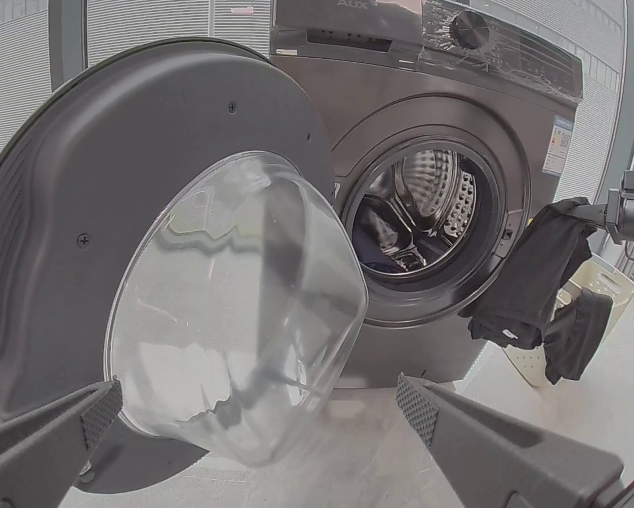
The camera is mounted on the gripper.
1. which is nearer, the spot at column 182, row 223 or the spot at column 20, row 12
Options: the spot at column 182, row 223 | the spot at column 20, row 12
the spot at column 182, row 223
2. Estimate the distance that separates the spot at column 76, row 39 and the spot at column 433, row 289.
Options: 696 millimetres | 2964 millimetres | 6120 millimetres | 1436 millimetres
1436 millimetres
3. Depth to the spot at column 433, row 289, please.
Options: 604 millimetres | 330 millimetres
604 millimetres
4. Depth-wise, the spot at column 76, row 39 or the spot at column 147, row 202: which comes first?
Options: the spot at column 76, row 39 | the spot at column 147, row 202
the spot at column 147, row 202
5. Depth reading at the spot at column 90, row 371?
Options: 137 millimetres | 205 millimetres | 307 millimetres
137 millimetres
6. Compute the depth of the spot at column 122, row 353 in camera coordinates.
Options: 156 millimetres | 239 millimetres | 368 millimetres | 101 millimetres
156 millimetres
